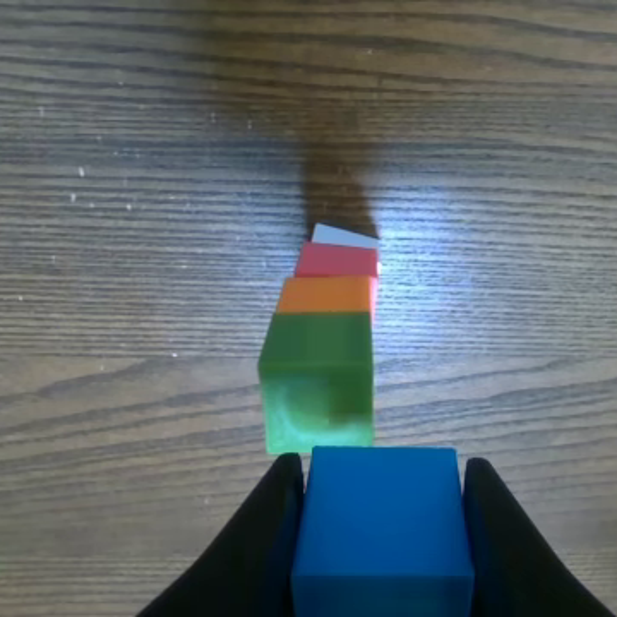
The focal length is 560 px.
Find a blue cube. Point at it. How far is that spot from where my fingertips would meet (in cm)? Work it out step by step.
Where the fingertips would meet: at (381, 487), depth: about 9.9 cm
Blue cube: at (383, 557), depth: about 8.1 cm
Forward = object depth - fingertip depth = 8.1 - 9.9 = -1.8 cm
Right of the fingertips: about 0.0 cm
Down from the fingertips: about 0.4 cm
Total distance = sqrt(forward^2 + right^2 + down^2) = sqrt((-1.8)^2 + 0.0^2 + 0.4^2) = 1.8 cm
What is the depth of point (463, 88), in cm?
19.8
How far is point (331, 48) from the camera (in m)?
0.192
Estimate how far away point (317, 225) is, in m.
0.216
